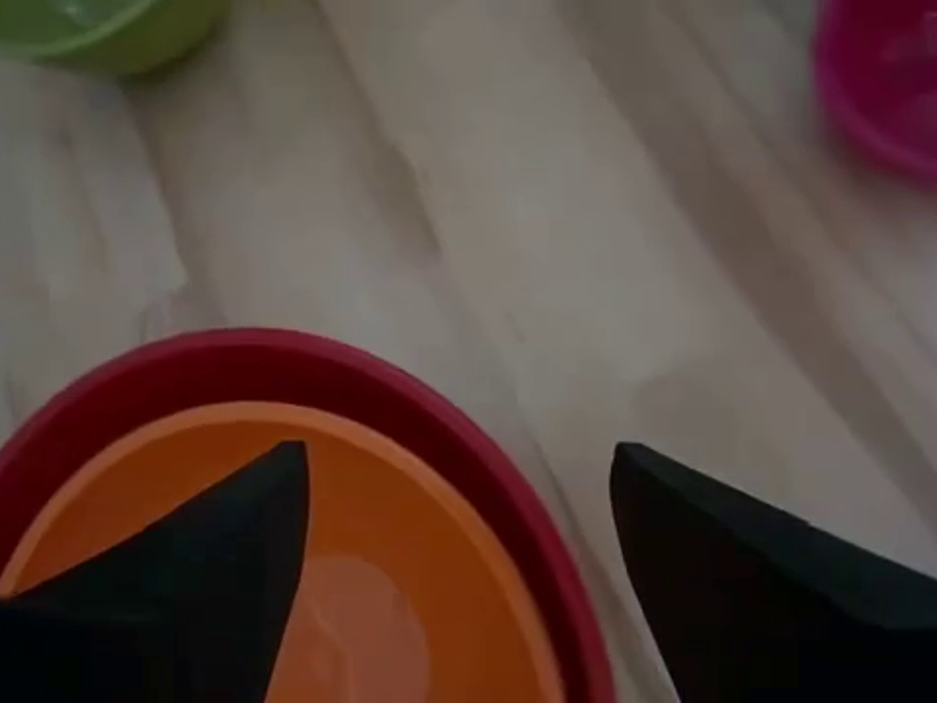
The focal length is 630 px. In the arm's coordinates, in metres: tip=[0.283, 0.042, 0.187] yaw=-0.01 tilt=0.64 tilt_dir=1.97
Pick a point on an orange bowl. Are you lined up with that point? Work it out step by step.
Orange bowl: pixel (416, 627)
Where the gripper would land if lowered vertically: (517, 477)
Offset right in the image ≈ -0.051 m
Offset up in the image ≈ -0.060 m
Image right, in the arm's axes = (cos(yaw), sin(yaw)) = (cos(-0.01), sin(-0.01)) = (1.000, -0.010)
Image up, in the arm's axes = (-sin(yaw), cos(yaw)) = (0.010, 1.000)
Move = offset right × image right + offset up × image up = -0.051 × (1.000, -0.010) + (-0.060) × (0.010, 1.000) = (-0.052, -0.059) m
Goal = tip + move = (0.283, 0.042) + (-0.052, -0.059) = (0.231, -0.017) m
Length of the move = √((-0.052)² + (-0.059)²) = 0.079 m
Lined up (within 0.02 m)? 0.079 ≥ 0.02, so no
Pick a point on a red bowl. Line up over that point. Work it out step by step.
Red bowl: pixel (225, 364)
Where the gripper would land if lowered vertically: (517, 477)
Offset right in the image ≈ -0.106 m
Offset up in the image ≈ 0.042 m
Image right, in the arm's axes = (cos(yaw), sin(yaw)) = (cos(-0.01), sin(-0.01)) = (1.000, -0.010)
Image up, in the arm's axes = (-sin(yaw), cos(yaw)) = (0.010, 1.000)
Move = offset right × image right + offset up × image up = -0.106 × (1.000, -0.010) + 0.042 × (0.010, 1.000) = (-0.106, 0.043) m
Goal = tip + move = (0.283, 0.042) + (-0.106, 0.043) = (0.177, 0.085) m
Length of the move = √((-0.106)² + 0.043²) = 0.114 m
Lined up already (within 0.02 m)? 0.114 ≥ 0.02, so no
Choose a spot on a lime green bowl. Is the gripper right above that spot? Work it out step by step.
Lime green bowl: pixel (112, 38)
Where the gripper would land if lowered vertically: (517, 477)
Offset right in the image ≈ -0.215 m
Offset up in the image ≈ 0.240 m
Image right, in the arm's axes = (cos(yaw), sin(yaw)) = (cos(-0.01), sin(-0.01)) = (1.000, -0.010)
Image up, in the arm's axes = (-sin(yaw), cos(yaw)) = (0.010, 1.000)
Move = offset right × image right + offset up × image up = -0.215 × (1.000, -0.010) + 0.240 × (0.010, 1.000) = (-0.213, 0.242) m
Goal = tip + move = (0.283, 0.042) + (-0.213, 0.242) = (0.070, 0.284) m
Length of the move = √((-0.213)² + 0.242²) = 0.322 m
Lined up (within 0.02 m)? 0.322 ≥ 0.02, so no
